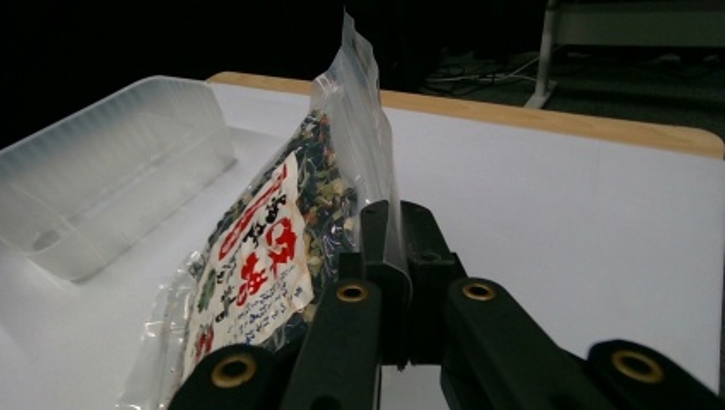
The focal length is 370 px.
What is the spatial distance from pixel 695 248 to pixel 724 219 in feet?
0.132

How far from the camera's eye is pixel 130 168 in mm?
466

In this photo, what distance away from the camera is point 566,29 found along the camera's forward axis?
58.19 inches

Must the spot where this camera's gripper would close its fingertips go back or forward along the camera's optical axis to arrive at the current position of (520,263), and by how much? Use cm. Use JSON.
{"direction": "forward", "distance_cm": 15.8}

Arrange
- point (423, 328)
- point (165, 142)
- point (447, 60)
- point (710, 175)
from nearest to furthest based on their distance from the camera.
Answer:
point (423, 328) → point (710, 175) → point (165, 142) → point (447, 60)

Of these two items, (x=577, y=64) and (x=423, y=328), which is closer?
(x=423, y=328)

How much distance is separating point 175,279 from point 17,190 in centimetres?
21.8

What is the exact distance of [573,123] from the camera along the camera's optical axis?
0.406 m

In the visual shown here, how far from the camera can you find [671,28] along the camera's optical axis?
129.9 cm

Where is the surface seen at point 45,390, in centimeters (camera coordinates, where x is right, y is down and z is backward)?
(-22.6, 13.3, -26.5)

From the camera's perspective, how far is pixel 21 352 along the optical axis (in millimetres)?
293

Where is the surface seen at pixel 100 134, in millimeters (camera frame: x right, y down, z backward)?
(-304, -82, -428)

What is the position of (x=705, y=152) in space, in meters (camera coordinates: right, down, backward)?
(0.319, -0.048, -0.343)

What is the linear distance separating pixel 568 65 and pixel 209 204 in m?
2.029

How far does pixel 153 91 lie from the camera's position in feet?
1.501

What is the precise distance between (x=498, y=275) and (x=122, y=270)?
32.8 cm

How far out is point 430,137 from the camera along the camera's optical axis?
1.349 feet

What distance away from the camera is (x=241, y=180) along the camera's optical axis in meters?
0.414

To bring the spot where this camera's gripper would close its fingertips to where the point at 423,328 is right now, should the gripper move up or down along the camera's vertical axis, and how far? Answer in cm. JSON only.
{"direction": "down", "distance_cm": 2.0}

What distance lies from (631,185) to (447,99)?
250mm

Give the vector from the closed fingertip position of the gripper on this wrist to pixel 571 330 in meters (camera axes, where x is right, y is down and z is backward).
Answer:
(0.121, 0.071, -0.116)

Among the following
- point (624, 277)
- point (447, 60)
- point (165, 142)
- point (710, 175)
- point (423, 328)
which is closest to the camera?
point (423, 328)

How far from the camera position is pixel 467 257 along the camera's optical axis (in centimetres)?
28.3

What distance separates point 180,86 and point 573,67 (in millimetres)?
1980

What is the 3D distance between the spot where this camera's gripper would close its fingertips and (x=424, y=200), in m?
0.232

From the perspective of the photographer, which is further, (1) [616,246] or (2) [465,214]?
(2) [465,214]

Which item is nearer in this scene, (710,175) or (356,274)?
(356,274)
